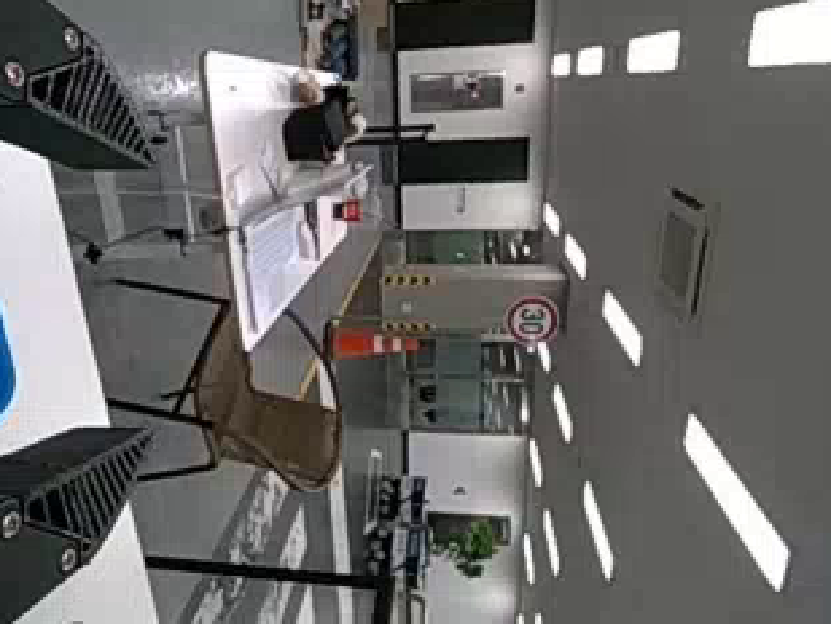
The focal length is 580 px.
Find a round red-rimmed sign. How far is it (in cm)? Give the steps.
Location: (533, 318)
Opposite edges: (511, 335), (555, 304)
Span in pixels = √((555 − 511)² + (335 − 304)²) = 54 px
Real span ≈ 45.9 cm
Depth = focal length × real span ÷ span in pixels = 580 × 45.9 ÷ 54 = 493.0 cm
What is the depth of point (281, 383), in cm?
403.2
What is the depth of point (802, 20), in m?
2.611
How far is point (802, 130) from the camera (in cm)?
277.7
